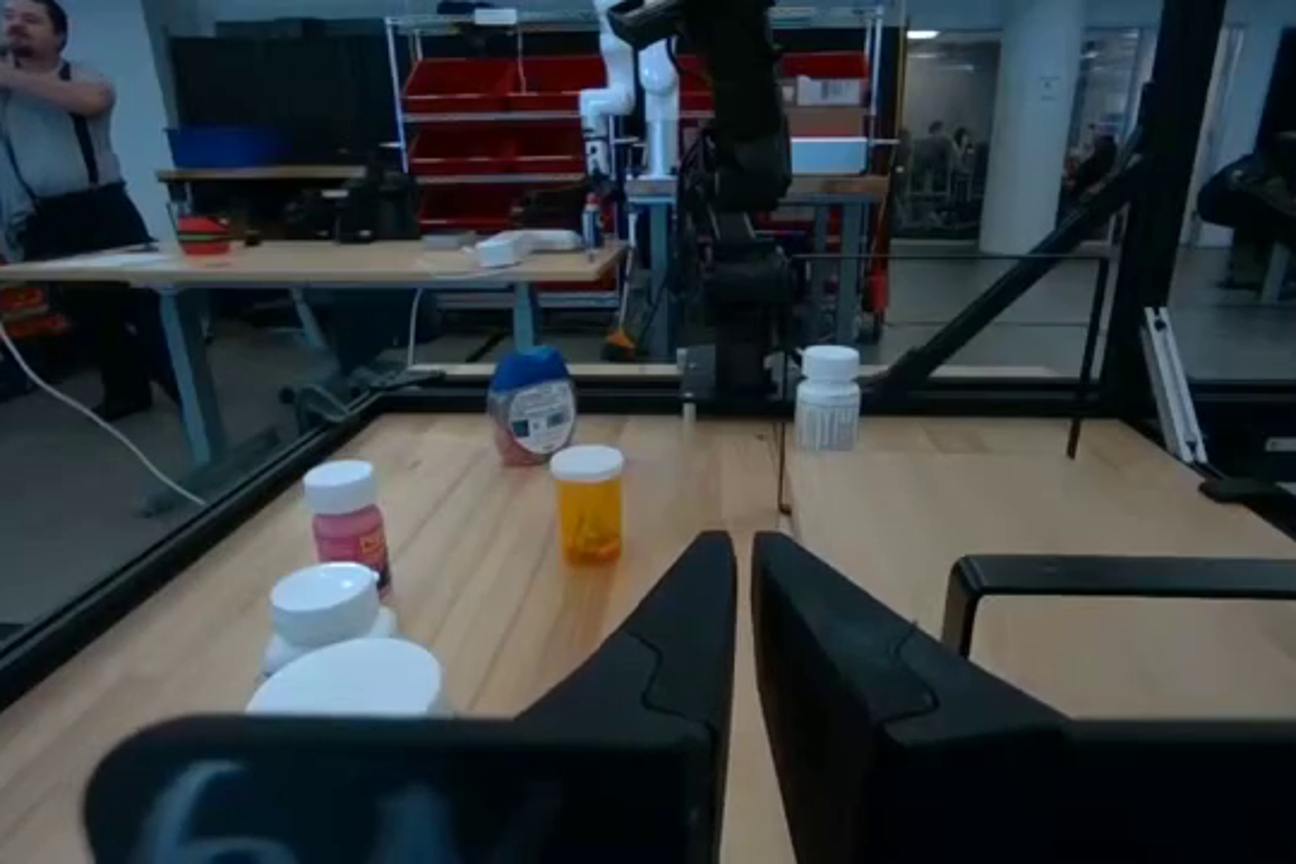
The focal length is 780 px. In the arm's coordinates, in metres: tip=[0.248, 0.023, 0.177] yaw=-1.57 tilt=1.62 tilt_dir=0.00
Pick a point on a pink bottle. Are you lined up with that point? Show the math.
Pink bottle: pixel (337, 483)
Where the gripper would land if lowered vertically: below the image
Offset right in the image ~ -0.205 m
Offset up in the image ~ 0.305 m
Image right, in the arm's axes = (cos(yaw), sin(yaw)) = (cos(-1.57), sin(-1.57)) = (0.001, -1.000)
Image up, in the arm's axes = (-sin(yaw), cos(yaw)) = (1.000, 0.001)
Move = offset right * image right + offset up * image up = -0.205 * (0.001, -1.000) + 0.305 * (1.000, 0.001) = (0.305, 0.205) m
New position = tip + move = (0.248, 0.023) + (0.305, 0.205) = (0.553, 0.228) m
Distance to move = sqrt(0.305**2 + 0.205**2) = 0.367 m
Lined up (within 0.02 m)? 0.367 >= 0.02, so no
